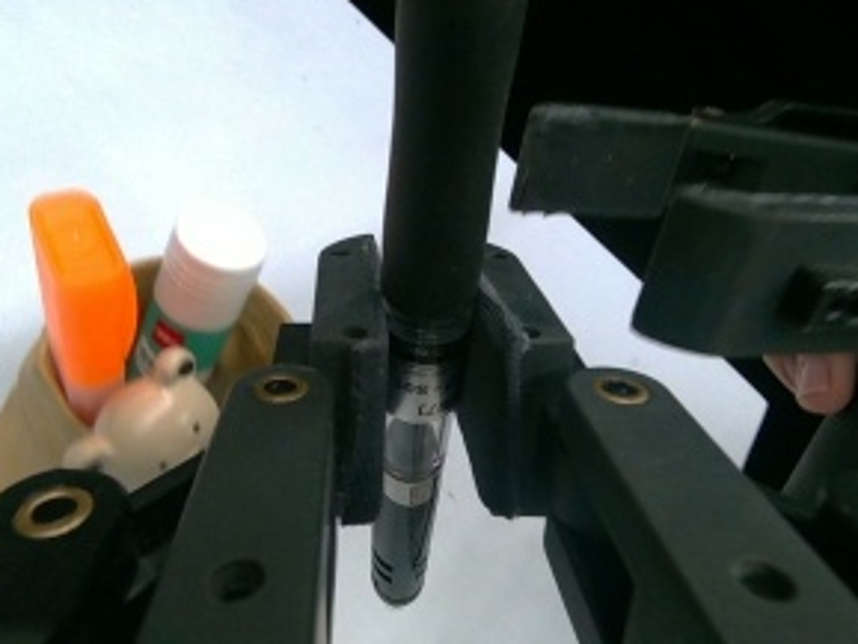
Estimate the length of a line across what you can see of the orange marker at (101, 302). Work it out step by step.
Actual size ≈ 1.7 cm
Edges: (46, 311), (134, 298)
Size in pixels = √((134 - 46)² + (311 - 298)²) = 89 px
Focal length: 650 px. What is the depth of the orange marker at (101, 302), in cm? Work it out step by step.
Distance = focal length · actual size / size in pixels = 650 · 1.7 / 89 = 12.4 cm
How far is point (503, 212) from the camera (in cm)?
45.3
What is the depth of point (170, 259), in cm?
16.9
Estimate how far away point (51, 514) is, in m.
0.06
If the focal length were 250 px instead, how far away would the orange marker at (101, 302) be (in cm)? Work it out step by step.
Distance = focal length · actual size / size in pixels = 250 · 1.7 / 89 = 4.8 cm
